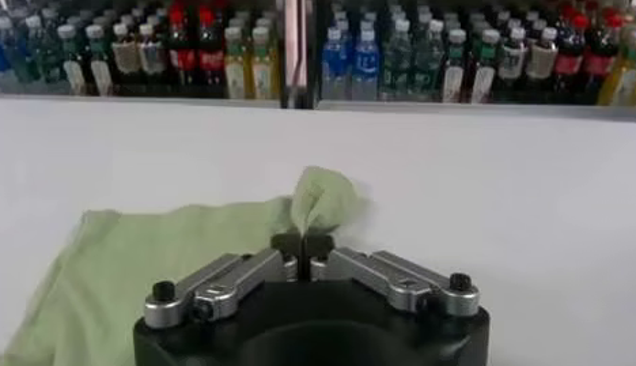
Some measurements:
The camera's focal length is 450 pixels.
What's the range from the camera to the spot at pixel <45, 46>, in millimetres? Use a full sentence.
From where the picture was taken, the spot at pixel <45, 46> is about 1143 millimetres away.
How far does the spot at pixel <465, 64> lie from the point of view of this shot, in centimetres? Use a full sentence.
Relative to the camera, the spot at pixel <465, 64> sits at a depth of 112.1 centimetres.
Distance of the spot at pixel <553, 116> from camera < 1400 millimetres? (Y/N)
Y.
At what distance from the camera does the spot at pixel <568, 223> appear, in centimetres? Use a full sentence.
The spot at pixel <568, 223> has a depth from the camera of 38.0 centimetres.
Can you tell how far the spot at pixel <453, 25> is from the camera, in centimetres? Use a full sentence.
Measured from the camera, the spot at pixel <453, 25> is 112.3 centimetres away.
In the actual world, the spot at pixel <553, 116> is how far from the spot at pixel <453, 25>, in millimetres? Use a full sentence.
The distance separating the spot at pixel <553, 116> and the spot at pixel <453, 25> is roughly 335 millimetres.
